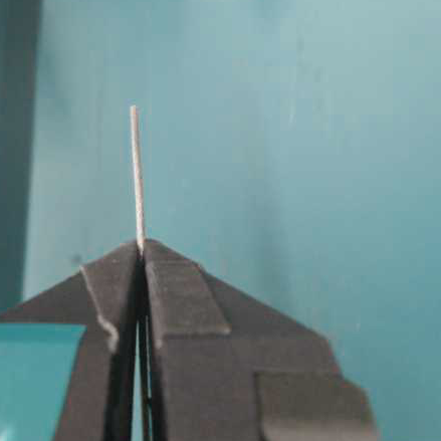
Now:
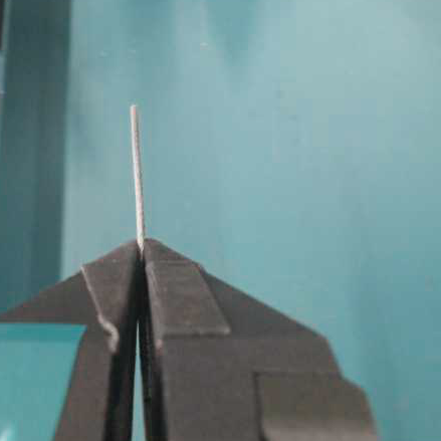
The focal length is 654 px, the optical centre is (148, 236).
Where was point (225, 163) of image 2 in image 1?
[232, 133]
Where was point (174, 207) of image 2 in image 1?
[168, 187]
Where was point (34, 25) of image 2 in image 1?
out of view
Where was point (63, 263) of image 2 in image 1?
[29, 254]
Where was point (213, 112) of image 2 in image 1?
[218, 69]
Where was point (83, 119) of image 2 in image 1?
[57, 73]
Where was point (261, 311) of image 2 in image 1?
on the gripper
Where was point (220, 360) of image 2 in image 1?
on the gripper
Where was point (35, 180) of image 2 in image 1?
out of view
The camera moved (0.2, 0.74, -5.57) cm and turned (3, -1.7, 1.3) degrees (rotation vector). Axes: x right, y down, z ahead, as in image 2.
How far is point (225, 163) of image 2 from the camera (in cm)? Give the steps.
Same point in image 1: (232, 133)
Lens distortion: small
Without the rotation = (232, 133) rotated by (-3, 1.7, -1.3) degrees = (249, 165)
Disparity in x = 249 - 225 = 24 px
Pixels from centre = 249 - 148 = 101 px
Depth = (focal length × move right - pixels from centre × move ahead) / disparity = (654 × 0.2 - 101 × (-5.57)) / 24 = (130.8 - (-562.57)) / 24 = 693.37 / 24 = 28.9 cm
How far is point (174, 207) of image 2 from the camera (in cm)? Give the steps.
Same point in image 1: (168, 187)
Lens distortion: small
Without the rotation = (168, 187) rotated by (-3, 1.7, -1.3) degrees = (187, 221)
Disparity in y = 221 - 207 = 14 px
Pixels from centre = 221 - 236 = -15 px
Depth = (focal length × move down - pixels from centre × move ahead) / disparity = (654 × 0.74 - (-15) × (-5.57)) / 14 = (483.96 - 83.55) / 14 = 400.41 / 14 = 28.6 cm
